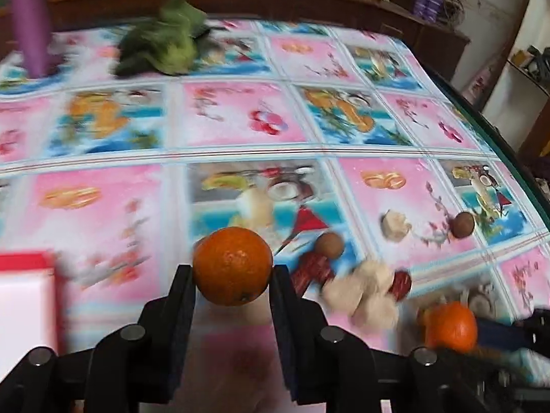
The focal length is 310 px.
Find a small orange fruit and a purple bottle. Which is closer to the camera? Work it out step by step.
Small orange fruit: at (232, 259), depth ~ 11.3 cm
Purple bottle: at (36, 38), depth ~ 34.1 cm
Comparison: 11.3 < 34.1
Closer: small orange fruit
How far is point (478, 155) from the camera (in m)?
0.34
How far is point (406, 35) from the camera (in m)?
1.16
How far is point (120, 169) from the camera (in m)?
0.26
